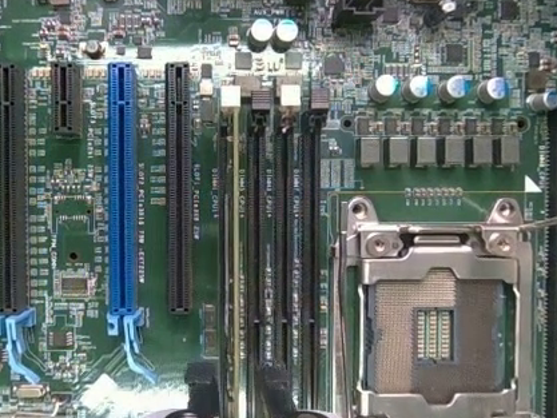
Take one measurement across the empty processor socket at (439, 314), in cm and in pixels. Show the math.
Real size ≈ 6.7 cm
Endpoints: (360, 315), (532, 313)
Size in pixels = √((532 − 360)² + (315 − 313)²) = 172 px
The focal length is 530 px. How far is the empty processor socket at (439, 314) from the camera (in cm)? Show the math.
Distance from the camera = focal length × real size / size in pixels = 530 × 6.7 / 172 = 20.6 cm
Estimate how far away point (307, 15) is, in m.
0.20
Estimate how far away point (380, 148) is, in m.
0.20
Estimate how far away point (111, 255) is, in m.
0.19
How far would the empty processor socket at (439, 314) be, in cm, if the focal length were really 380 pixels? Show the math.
Distance from the camera = focal length × real size / size in pixels = 380 × 6.7 / 172 = 14.8 cm
